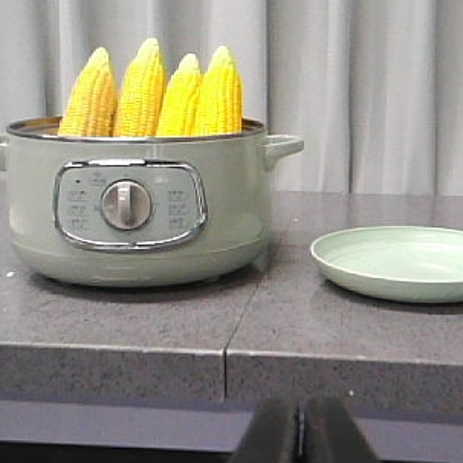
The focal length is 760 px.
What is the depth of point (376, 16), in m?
1.091
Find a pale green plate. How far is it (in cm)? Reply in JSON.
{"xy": [417, 265], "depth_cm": 73.0}
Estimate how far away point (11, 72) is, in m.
1.150
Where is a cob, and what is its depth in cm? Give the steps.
Pixel: (87, 116)
Endpoints: (71, 88), (115, 102)
Size in pixels = sqrt((115 - 71)**2 + (102 - 88)**2) = 46 px
Physical size ~ 4.4 cm
Distance from the camera = focal length * physical size / size in pixels = 760 * 4.4 / 46 = 72.7 cm
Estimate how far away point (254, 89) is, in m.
1.111
